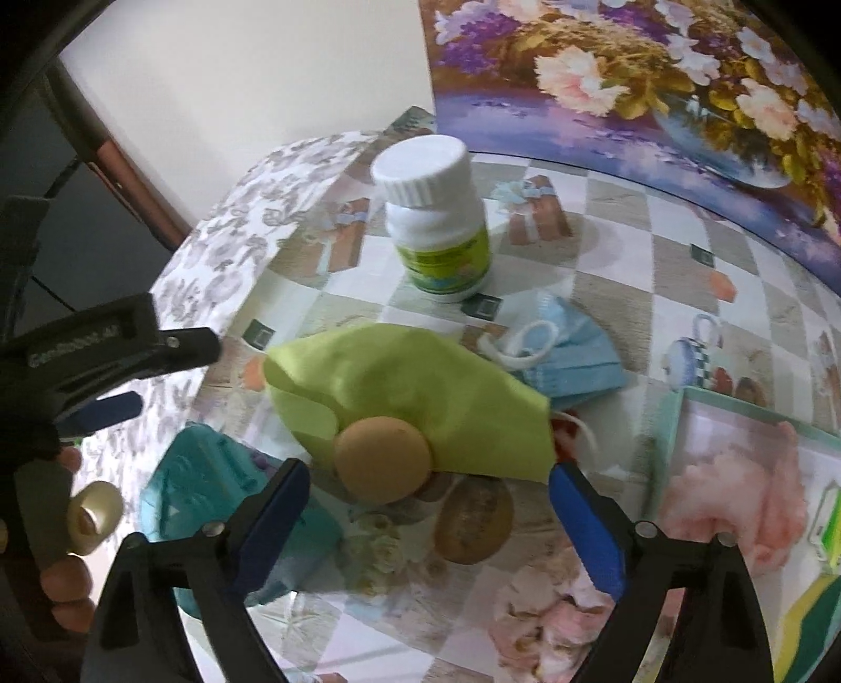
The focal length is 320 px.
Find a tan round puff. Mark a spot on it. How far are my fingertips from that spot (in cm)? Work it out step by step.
Where the fingertips would meet: pixel (428, 458), depth ≈ 12.9 cm
Tan round puff: pixel (381, 460), depth ≈ 14.9 cm
Ahead = object depth - fingertip depth = 14.9 - 12.9 = 2.0 cm
Right of the fingertips ≈ -2.2 cm
Down from the fingertips ≈ 0.7 cm
Total distance = √(ahead² + right² + down²) = √(2.0² + (-2.2)² + 0.7²) = 3.1 cm
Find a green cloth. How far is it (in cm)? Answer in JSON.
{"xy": [400, 389], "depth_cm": 16.3}
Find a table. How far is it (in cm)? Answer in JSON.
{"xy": [621, 273], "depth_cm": 19.5}
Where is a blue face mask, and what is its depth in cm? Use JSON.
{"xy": [571, 358], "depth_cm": 13.9}
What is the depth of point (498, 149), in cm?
27.7
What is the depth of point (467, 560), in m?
0.150
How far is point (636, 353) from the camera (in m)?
0.172
